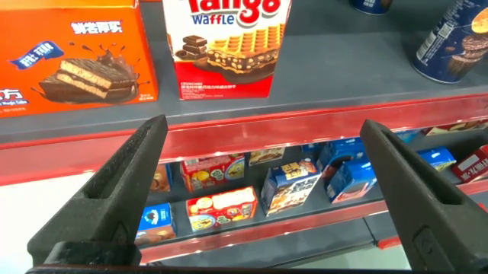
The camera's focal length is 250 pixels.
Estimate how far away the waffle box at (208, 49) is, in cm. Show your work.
Physical size ≈ 9.3 cm
Edges: (171, 49), (279, 49)
Apparent size = 279 − 171 = 108 px
Depth = focal length × physical size / apparent size = 250 × 9.3 / 108 = 21.5 cm
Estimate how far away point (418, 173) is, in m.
0.095
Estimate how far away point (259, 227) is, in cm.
57.0
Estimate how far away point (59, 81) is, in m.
0.208
